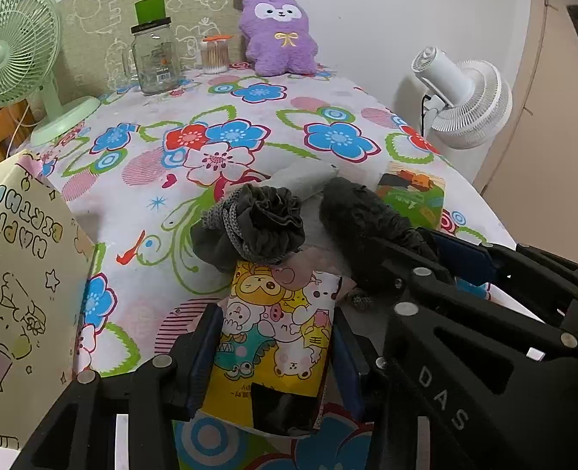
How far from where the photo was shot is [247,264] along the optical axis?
0.397 ft

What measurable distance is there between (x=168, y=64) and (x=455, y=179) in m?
0.462

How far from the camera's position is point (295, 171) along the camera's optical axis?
19.6 cm

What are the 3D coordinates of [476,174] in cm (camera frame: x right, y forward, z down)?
(92.9, 103.7, -30.2)

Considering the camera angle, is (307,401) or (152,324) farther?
(152,324)

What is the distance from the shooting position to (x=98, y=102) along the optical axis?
38.0 cm

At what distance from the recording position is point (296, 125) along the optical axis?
0.933 ft

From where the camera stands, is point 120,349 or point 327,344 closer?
point 327,344

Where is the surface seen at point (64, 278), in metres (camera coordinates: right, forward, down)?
(-0.136, 0.116, 0.025)

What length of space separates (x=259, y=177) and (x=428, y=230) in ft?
0.460

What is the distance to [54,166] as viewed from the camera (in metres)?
0.249

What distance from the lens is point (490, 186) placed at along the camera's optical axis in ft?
3.167

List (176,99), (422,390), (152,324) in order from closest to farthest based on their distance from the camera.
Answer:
(422,390) < (152,324) < (176,99)

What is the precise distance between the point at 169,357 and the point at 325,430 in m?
0.086

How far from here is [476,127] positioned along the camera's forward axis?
47.2 centimetres

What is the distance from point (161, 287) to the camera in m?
0.150

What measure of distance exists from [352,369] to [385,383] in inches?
0.50
